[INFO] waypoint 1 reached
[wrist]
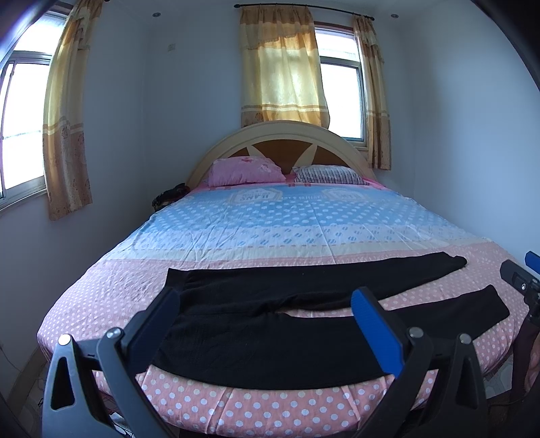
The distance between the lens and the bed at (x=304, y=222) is 0.81 meters.
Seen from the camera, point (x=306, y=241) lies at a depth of 0.66 meters.
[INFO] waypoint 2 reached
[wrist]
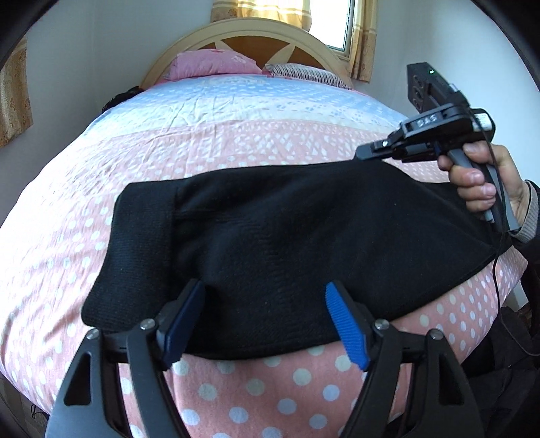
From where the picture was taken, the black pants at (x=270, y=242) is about 0.14 meters away.
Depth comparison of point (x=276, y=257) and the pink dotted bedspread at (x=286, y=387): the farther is point (x=276, y=257).
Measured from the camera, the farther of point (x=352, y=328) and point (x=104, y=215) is point (x=104, y=215).
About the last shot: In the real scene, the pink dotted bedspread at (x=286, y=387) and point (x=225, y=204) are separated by 0.13 meters, point to point.
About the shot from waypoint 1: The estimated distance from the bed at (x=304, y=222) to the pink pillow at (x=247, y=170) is 0.90 meters.
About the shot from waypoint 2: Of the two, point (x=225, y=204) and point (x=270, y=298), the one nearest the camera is point (x=270, y=298).
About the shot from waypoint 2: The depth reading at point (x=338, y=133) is 0.35 meters.
